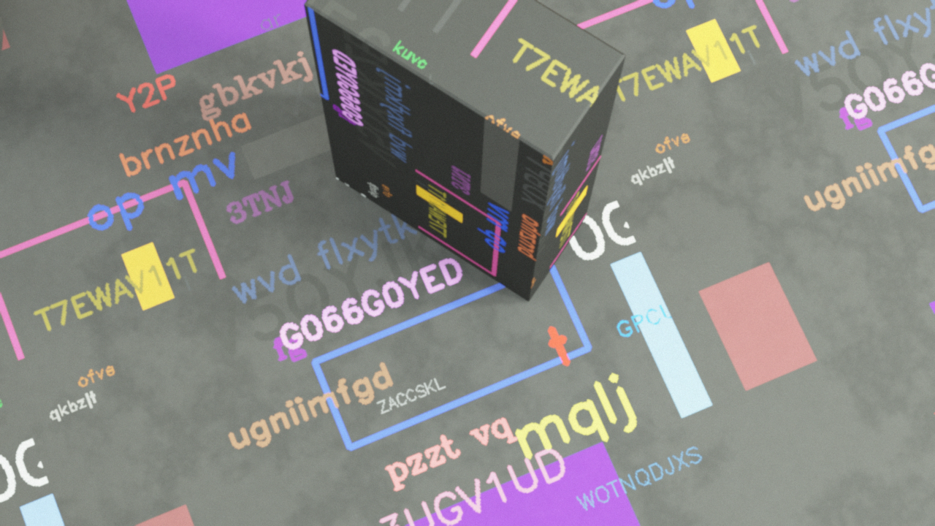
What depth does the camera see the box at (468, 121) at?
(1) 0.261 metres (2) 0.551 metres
(2)
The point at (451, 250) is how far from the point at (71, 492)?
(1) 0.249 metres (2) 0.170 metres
(2)
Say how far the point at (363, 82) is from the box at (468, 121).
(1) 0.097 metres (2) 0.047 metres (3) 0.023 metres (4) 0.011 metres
(2)
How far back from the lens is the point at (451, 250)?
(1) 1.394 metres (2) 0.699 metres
(2)
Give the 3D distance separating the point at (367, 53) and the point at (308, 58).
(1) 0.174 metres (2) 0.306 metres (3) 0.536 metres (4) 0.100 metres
(1)
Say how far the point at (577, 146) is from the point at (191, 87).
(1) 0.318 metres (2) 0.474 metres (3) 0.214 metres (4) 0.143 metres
(3)
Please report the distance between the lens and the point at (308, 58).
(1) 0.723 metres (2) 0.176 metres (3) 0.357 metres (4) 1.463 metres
(1)
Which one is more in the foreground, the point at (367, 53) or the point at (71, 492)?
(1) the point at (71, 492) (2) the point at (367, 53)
(2)
